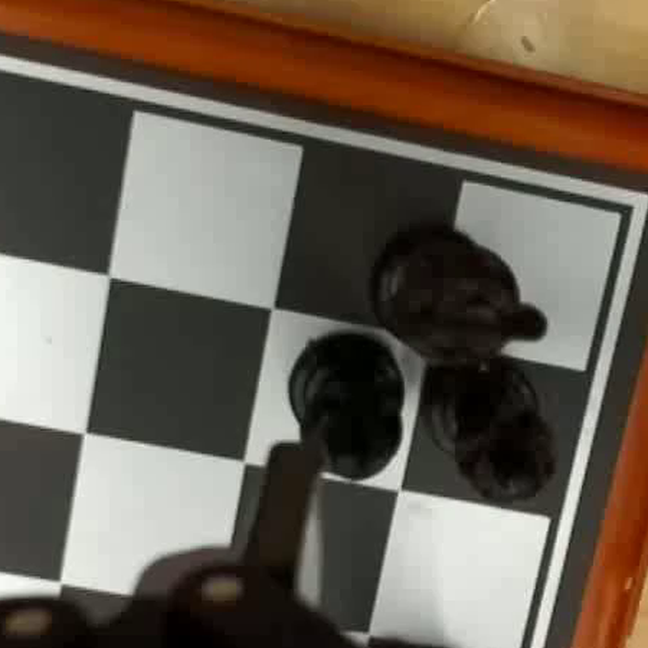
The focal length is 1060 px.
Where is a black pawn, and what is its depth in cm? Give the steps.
Position in the image: (450, 307)
Edge pixels: (419, 353), (491, 252)
Size in pixels = sqrt((491 - 419)^2 + (353 - 252)^2) = 124 px
Physical size: about 2.6 cm
Distance from the camera = focal length * physical size / size in pixels = 1060 * 2.6 / 124 = 22.2 cm
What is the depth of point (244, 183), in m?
0.25
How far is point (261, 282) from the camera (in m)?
0.26
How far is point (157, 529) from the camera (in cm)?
26.5
